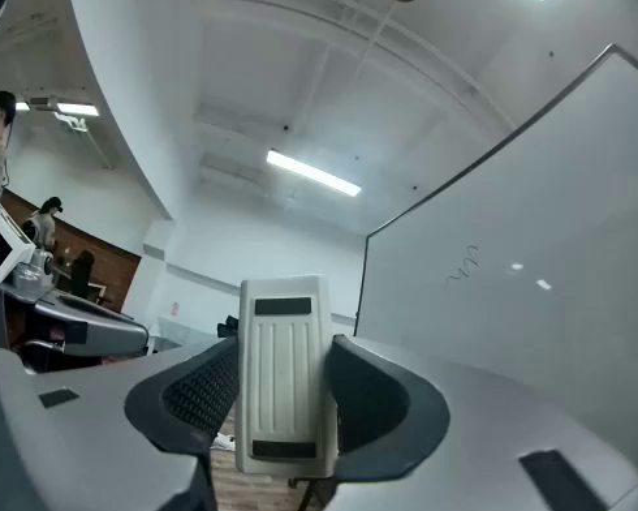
1. The squiggle — depth (feet)?
1.6
2. Seen from the camera, which is farther off, the cream-white eraser or the spot at [147, 215]?
spot at [147, 215]
